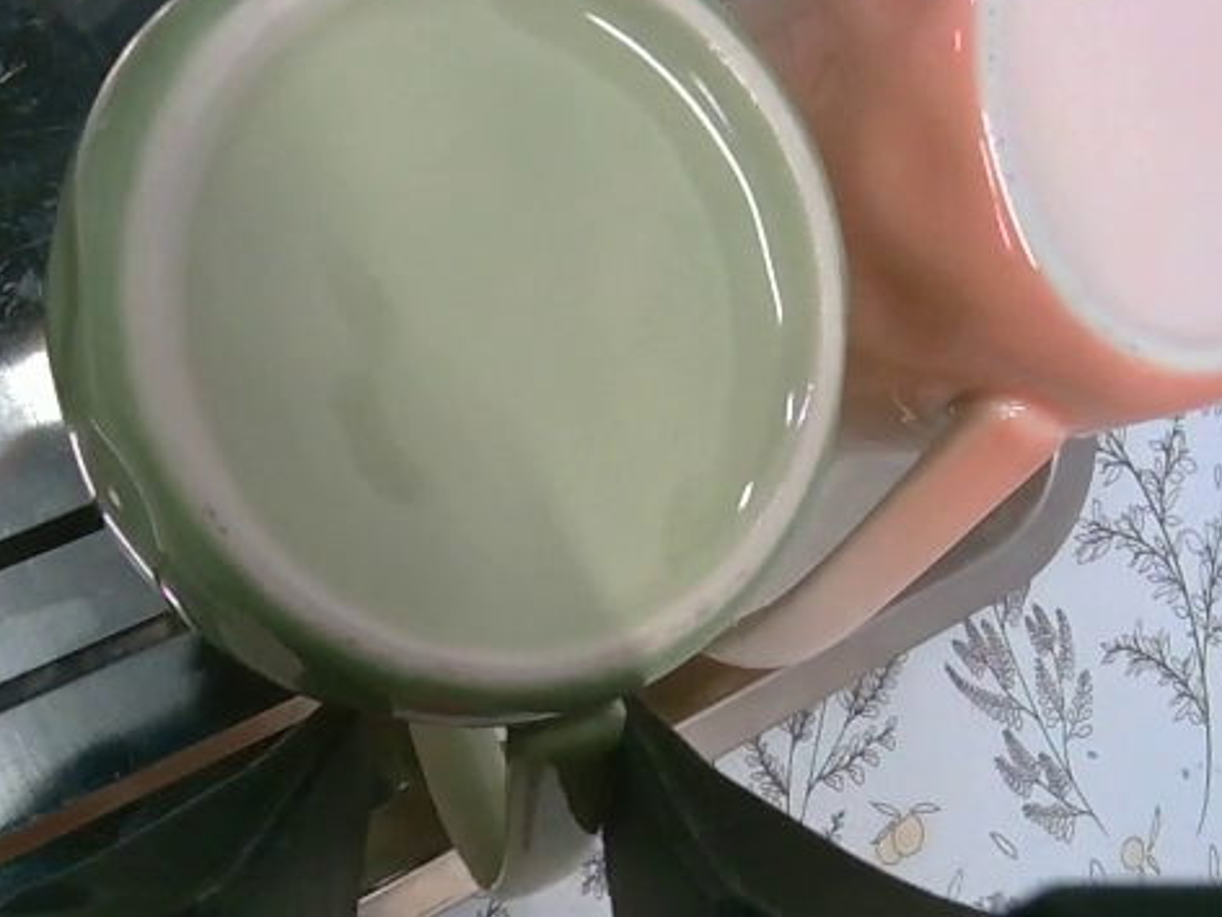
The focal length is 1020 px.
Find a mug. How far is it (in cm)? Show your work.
Location: (444, 299)
Endpoints: (91, 113), (771, 554)
Span in the image = sqrt((771 - 91)^2 + (554 - 113)^2) = 810 px
Physical span ≈ 7.4 cm
Distance = focal length * physical span / span in the image = 1020 * 7.4 / 810 = 9.3 cm
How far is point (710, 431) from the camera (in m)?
0.10
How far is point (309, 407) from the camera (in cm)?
8.7
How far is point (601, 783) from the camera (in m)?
0.12
